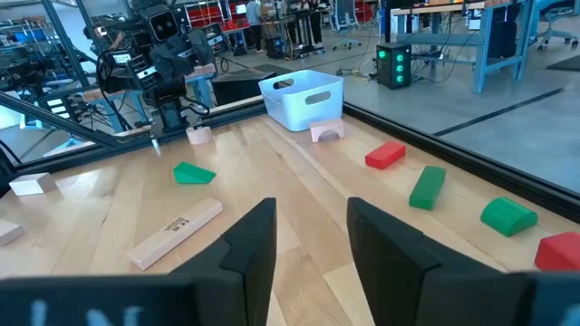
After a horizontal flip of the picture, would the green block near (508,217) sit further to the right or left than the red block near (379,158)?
left

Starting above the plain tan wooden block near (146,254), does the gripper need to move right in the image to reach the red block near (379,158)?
yes

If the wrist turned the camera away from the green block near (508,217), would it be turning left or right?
left

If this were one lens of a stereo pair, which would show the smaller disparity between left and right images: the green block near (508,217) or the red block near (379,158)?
the red block

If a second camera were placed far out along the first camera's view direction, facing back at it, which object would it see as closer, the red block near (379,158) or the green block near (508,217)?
the red block

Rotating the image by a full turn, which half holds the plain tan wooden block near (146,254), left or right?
left

